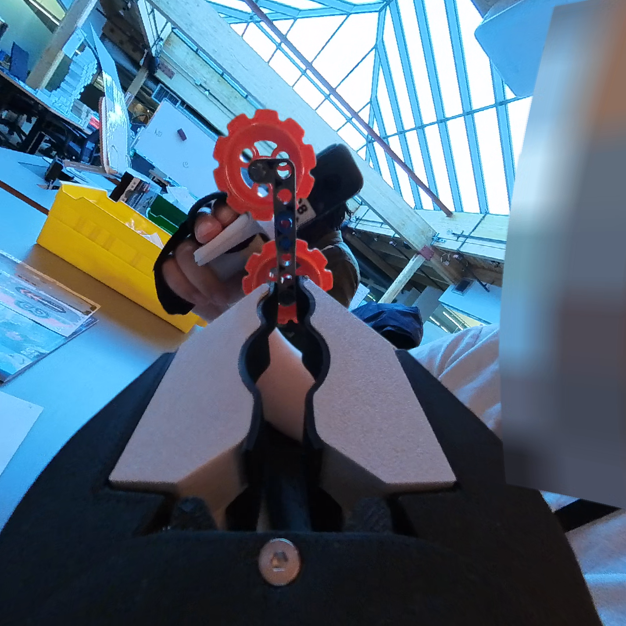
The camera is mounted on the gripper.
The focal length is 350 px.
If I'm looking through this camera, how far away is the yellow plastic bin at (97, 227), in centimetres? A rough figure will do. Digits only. 52
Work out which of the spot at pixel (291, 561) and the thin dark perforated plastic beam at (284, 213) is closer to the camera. spot at pixel (291, 561)
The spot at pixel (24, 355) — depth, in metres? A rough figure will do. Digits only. 0.29
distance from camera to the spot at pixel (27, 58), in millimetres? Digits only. 4182
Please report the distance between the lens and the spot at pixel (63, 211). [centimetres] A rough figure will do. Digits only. 50
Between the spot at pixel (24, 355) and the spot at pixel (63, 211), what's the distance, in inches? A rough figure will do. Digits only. 12
